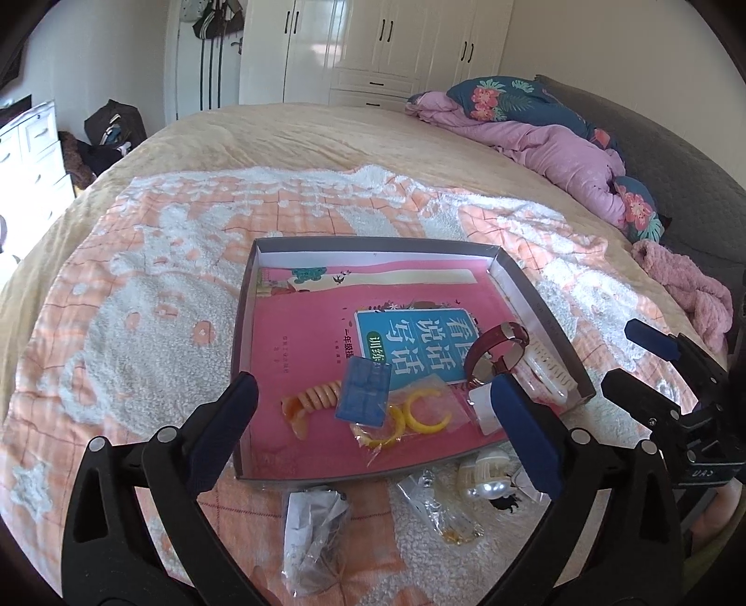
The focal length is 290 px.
### Before I pick it up, is the small blue packet at x=363, y=400 wider than 0.014 meters?
Yes

### What's the camera's distance to the small blue packet at x=363, y=400 (m)? Just the number.
0.171

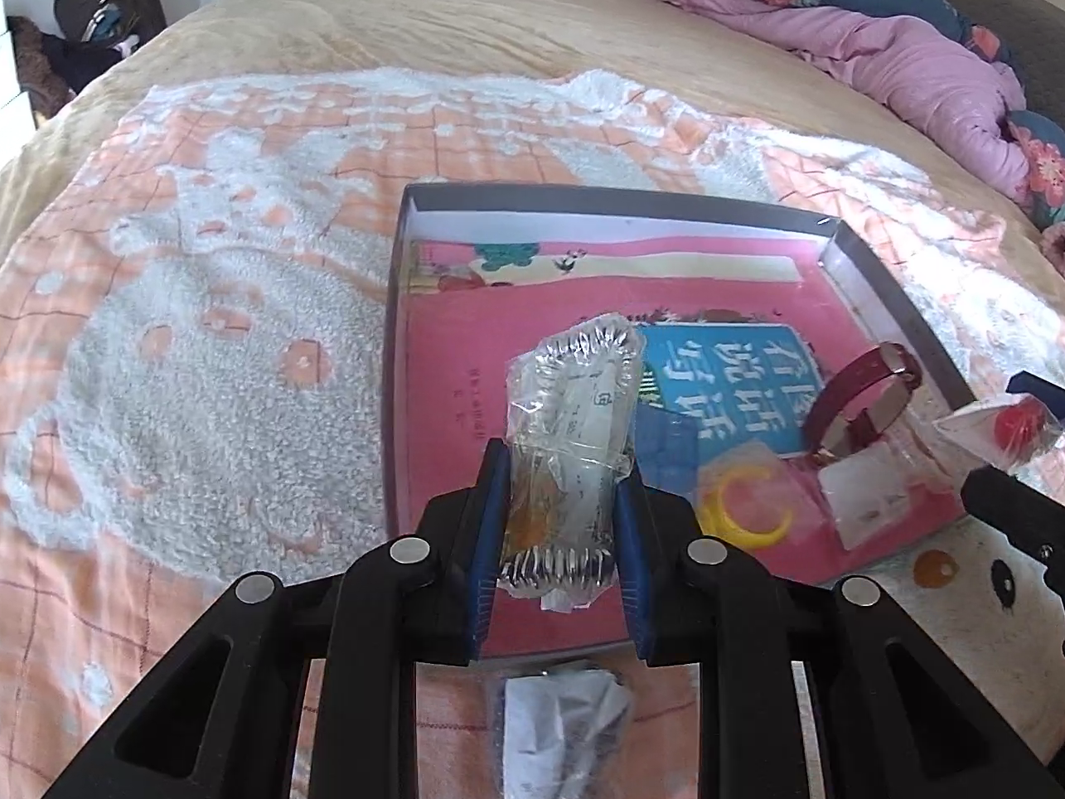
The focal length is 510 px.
### What's the camera's distance to the red-strap watch at x=876, y=416 (m)? Just the number.
0.217

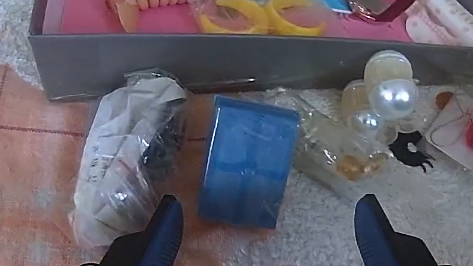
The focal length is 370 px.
### What's the camera's distance to the shallow grey box at x=78, y=66 (m)? Just the number.
0.135

